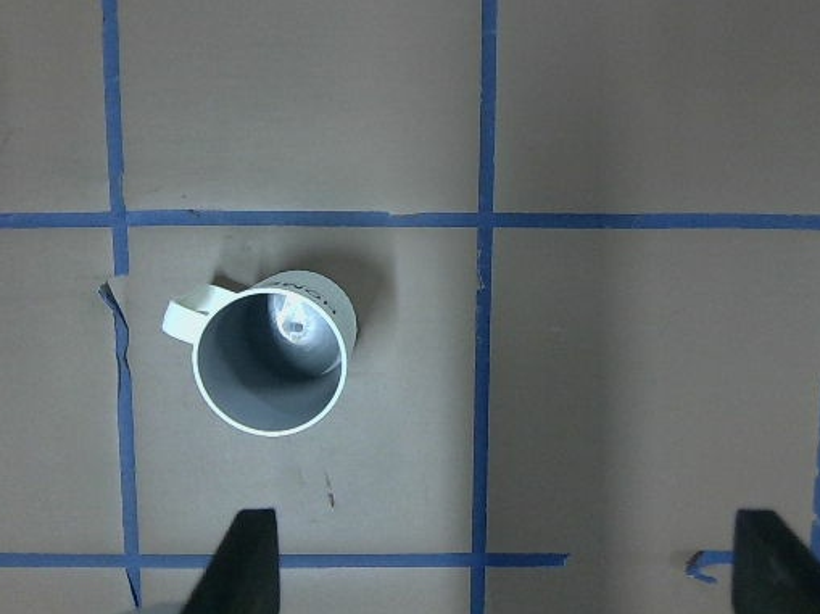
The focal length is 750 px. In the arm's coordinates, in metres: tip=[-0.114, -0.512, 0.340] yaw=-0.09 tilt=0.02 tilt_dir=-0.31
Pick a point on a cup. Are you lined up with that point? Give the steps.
Cup: at (271, 344)
Where the gripper would land: (450, 288)
Error right in the image ≈ -0.121 m
Error up in the image ≈ -0.037 m
Image right, in the arm's axes = (cos(yaw), sin(yaw)) = (cos(-0.09), sin(-0.09)) = (0.996, -0.090)
Image up, in the arm's axes = (-sin(yaw), cos(yaw)) = (0.090, 0.996)
Move = error right * image right + error up * image up = -0.121 * (0.996, -0.090) + (-0.037) * (0.090, 0.996) = (-0.124, -0.026) m
Goal = tip + move = (-0.114, -0.512) + (-0.124, -0.026) = (-0.238, -0.538) m
Distance to move = sqrt((-0.124)^2 + (-0.026)^2) = 0.127 m
Lined up (within 0.02 m)? 0.127 >= 0.02, so no
